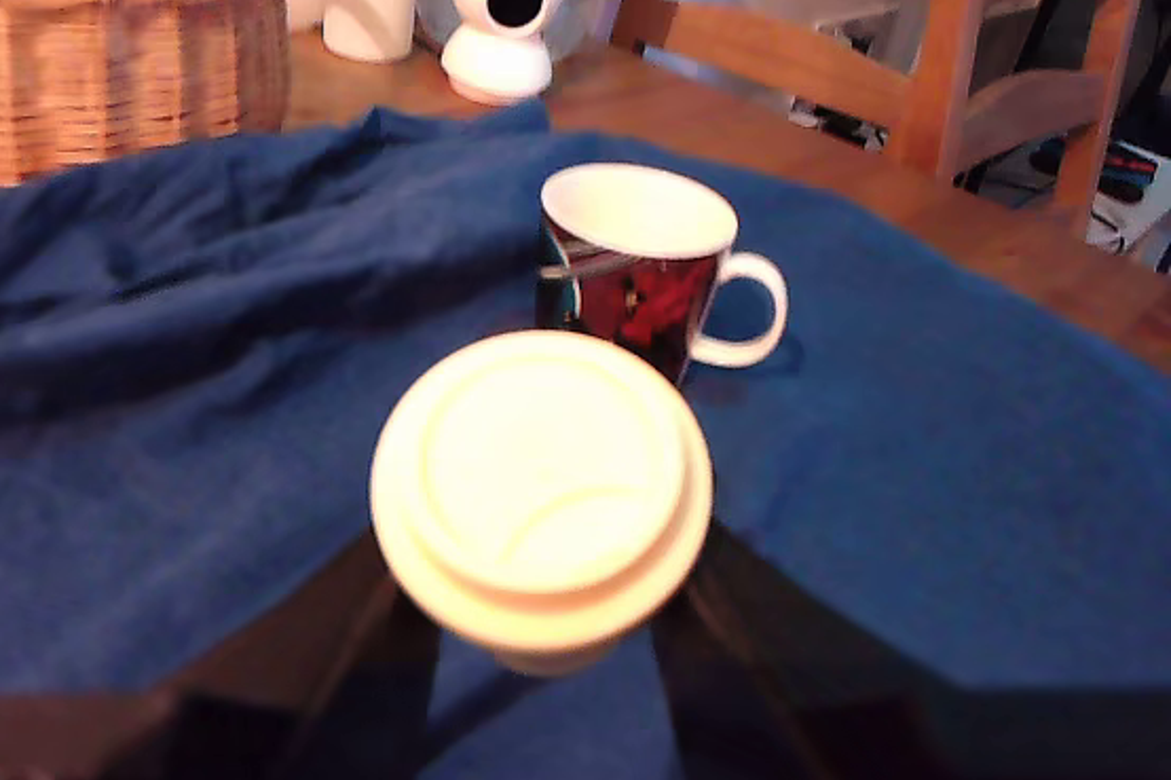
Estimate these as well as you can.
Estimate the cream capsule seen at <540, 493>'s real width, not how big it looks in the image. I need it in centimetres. approx. 3.4 cm
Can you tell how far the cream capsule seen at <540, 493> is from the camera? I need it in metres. approx. 0.095 m
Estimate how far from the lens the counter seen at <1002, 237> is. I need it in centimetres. approx. 60.8 cm
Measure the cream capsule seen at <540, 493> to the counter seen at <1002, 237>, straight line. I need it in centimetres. approx. 60.5 cm
